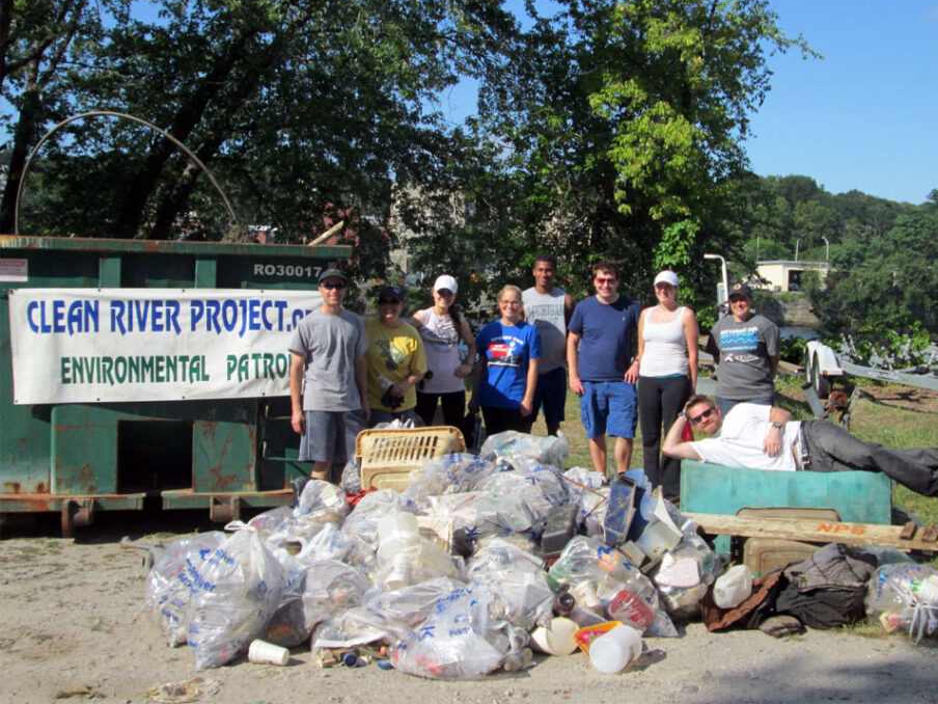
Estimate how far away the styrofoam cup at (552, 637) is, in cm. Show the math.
Edges: (531, 642), (576, 642)
Real span: about 20.0 cm
Span in pixels = 576 - 531 = 45 px
Focal length: about 930 px
Depth = focal length * real span / span in pixels = 930 * 20.0 / 45 = 413.3 cm
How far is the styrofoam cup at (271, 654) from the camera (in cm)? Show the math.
Edges: (247, 650), (290, 655)
Real span: about 18.1 cm
Span in pixels = sqrt((290 - 247)^2 + (655 - 650)^2) = 43 px
Depth = focal length * real span / span in pixels = 930 * 18.1 / 43 = 391.5 cm
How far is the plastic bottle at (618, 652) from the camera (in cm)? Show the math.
Edges: (588, 649), (642, 649)
Real span: about 23.0 cm
Span in pixels = 642 - 588 = 54 px
Depth = focal length * real span / span in pixels = 930 * 23.0 / 54 = 396.1 cm
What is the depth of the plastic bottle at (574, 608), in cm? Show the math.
Edges: (554, 598), (602, 621)
Real span: about 24.2 cm
Span in pixels = sqrt((602 - 554)^2 + (621 - 598)^2) = 53 px
Depth = focal length * real span / span in pixels = 930 * 24.2 / 53 = 424.6 cm
